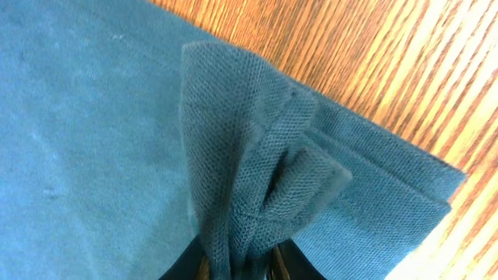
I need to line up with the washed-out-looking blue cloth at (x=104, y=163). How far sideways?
8.1 cm left
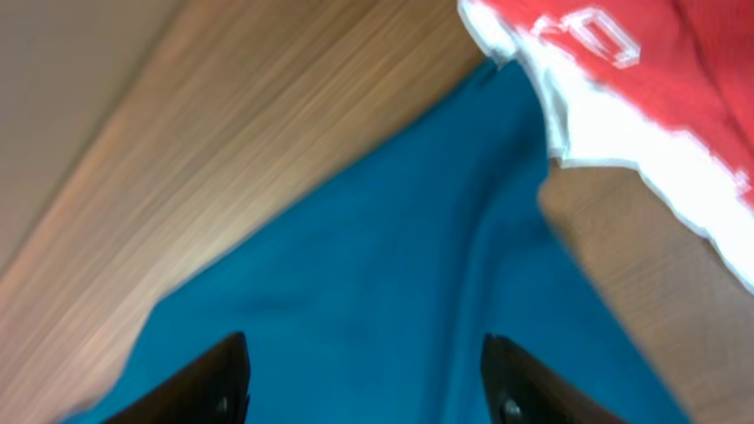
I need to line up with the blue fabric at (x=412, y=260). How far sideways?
3.0 cm right
